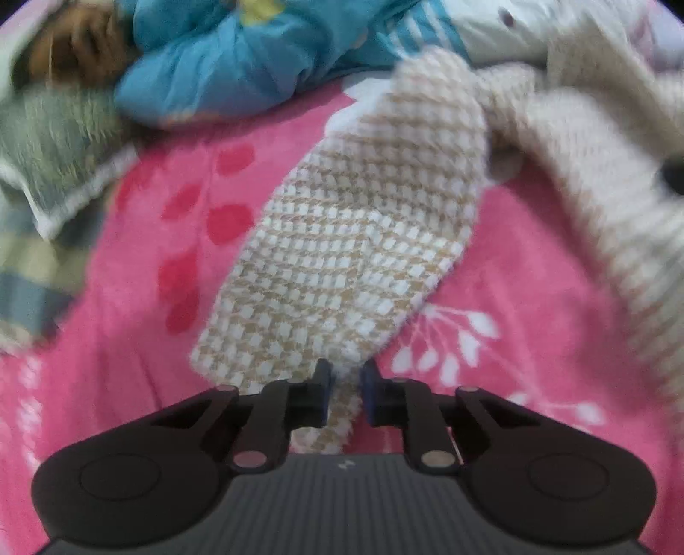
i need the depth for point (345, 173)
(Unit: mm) Looks like 196 millimeters.
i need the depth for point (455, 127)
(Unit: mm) Looks like 154 millimeters.
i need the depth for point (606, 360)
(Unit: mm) Looks like 135 millimeters.
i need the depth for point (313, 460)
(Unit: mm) Looks like 61 millimeters.
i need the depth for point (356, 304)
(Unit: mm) Looks like 167 millimeters.
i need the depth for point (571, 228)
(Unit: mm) Looks like 175 millimeters.
